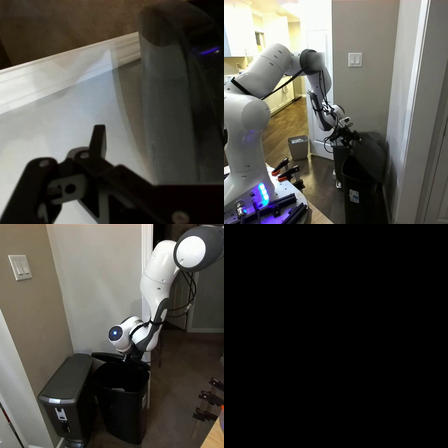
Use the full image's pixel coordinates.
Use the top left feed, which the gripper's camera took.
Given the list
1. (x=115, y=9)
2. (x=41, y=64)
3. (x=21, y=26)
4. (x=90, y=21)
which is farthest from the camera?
(x=21, y=26)

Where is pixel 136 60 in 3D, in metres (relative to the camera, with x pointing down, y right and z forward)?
(-0.122, 0.059, 0.543)

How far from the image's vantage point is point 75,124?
0.43 metres

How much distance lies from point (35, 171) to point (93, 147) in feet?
0.11

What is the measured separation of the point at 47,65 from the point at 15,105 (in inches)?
3.56

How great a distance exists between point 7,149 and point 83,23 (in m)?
1.08

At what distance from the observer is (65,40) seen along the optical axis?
1470 millimetres

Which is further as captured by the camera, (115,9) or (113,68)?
(115,9)

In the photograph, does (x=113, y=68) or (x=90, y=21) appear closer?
(x=113, y=68)

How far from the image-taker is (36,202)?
3.34 inches

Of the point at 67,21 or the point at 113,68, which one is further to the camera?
the point at 67,21

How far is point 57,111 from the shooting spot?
1.343 ft

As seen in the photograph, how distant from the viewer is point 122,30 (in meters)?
1.11

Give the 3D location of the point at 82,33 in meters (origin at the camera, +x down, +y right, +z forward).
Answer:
(-0.451, -0.168, 1.329)

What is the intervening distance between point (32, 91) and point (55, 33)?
1.26 m

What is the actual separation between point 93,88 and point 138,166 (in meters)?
0.22

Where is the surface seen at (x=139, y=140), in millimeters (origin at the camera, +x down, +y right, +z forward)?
(68, 67, 545)

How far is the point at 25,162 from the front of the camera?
376 mm

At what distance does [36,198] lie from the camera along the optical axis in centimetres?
8.7

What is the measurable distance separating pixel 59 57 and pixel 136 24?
0.72m

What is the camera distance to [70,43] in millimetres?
1448

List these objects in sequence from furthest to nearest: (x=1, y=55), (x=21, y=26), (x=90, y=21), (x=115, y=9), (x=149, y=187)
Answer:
(x=1, y=55) > (x=21, y=26) > (x=90, y=21) > (x=115, y=9) > (x=149, y=187)

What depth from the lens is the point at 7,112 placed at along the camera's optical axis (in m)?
0.36
